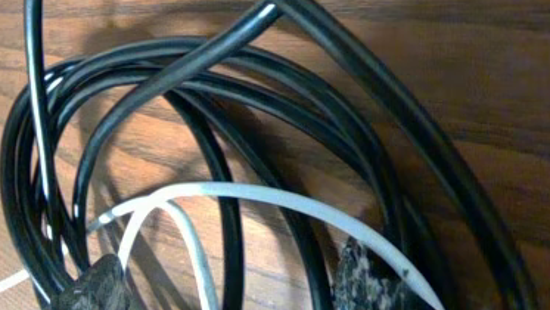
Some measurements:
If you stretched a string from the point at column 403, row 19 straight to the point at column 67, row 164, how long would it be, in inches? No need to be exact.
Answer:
5in
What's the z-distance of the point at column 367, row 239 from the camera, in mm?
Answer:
87mm
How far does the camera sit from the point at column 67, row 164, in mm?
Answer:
162mm
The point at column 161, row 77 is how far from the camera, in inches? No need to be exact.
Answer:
4in
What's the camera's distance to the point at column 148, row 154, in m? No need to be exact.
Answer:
0.13m
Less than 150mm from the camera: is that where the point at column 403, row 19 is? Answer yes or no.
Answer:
yes
